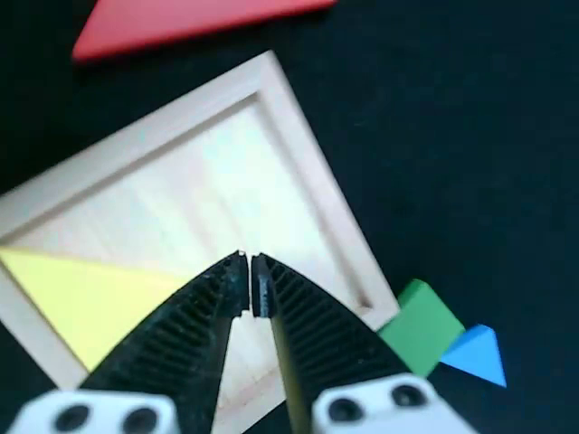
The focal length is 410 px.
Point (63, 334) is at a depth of 142 mm.
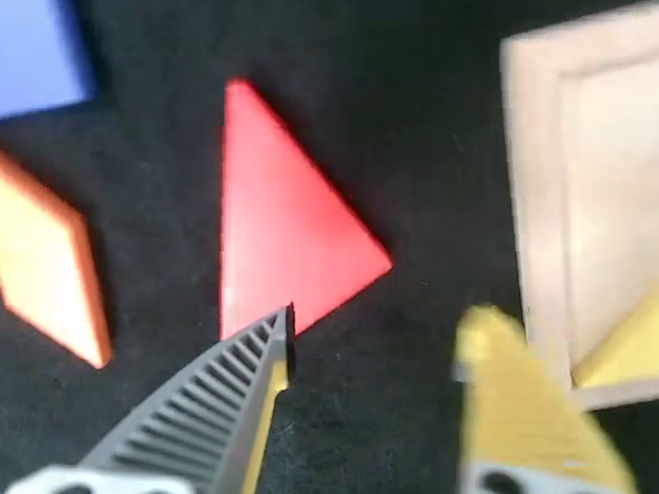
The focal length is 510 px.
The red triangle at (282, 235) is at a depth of 145 mm.
